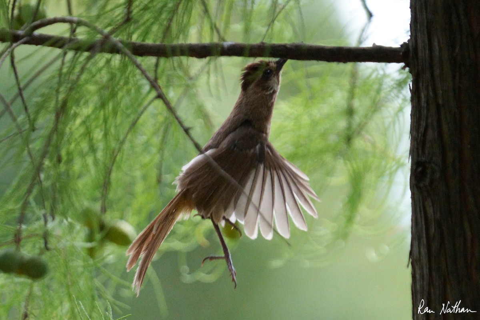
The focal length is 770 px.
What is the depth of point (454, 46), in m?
0.48
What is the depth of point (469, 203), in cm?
46.8
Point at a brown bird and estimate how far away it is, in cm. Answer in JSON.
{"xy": [236, 176], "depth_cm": 63.7}
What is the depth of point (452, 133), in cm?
47.2
